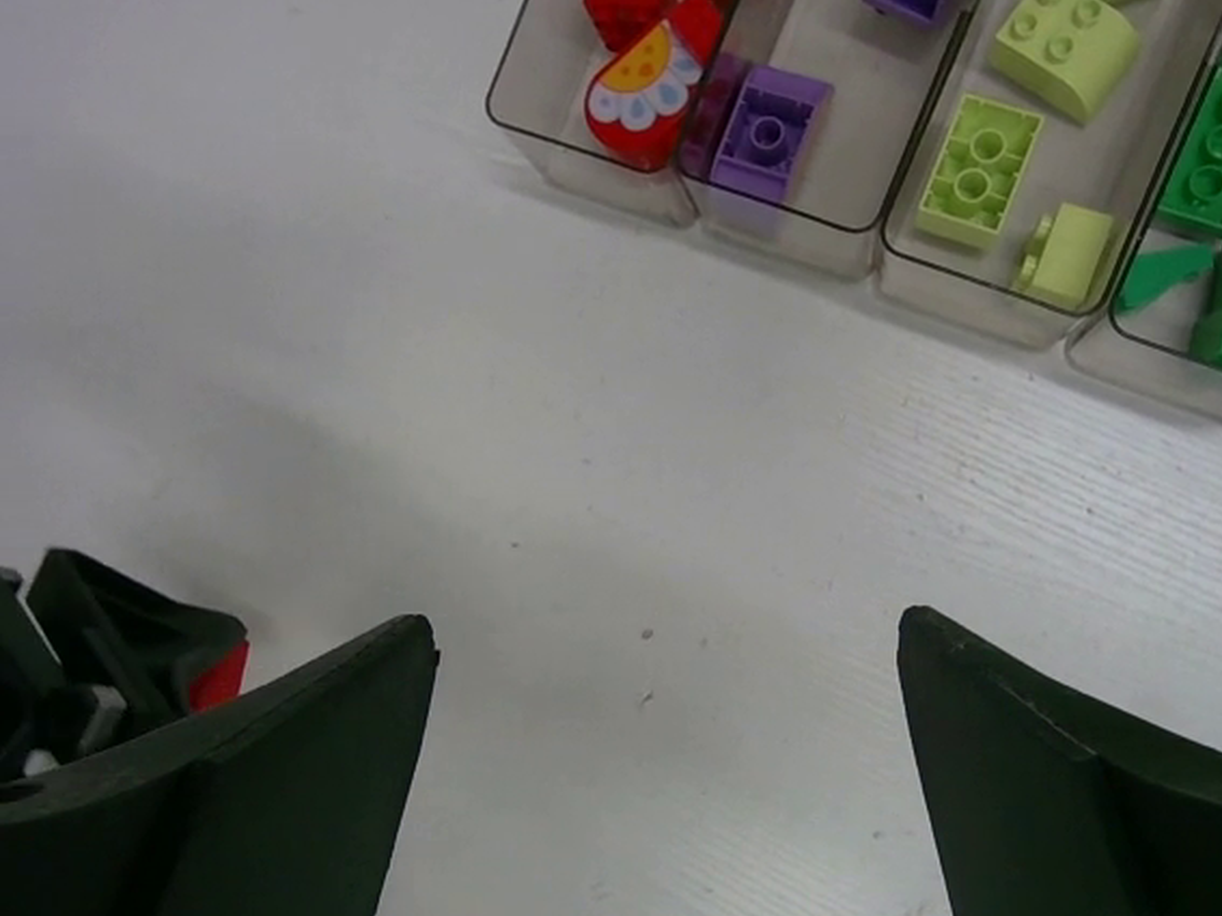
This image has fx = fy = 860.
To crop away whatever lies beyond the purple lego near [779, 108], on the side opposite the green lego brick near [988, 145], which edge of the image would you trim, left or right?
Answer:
Left
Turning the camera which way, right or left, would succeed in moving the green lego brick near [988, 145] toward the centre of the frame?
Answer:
Right
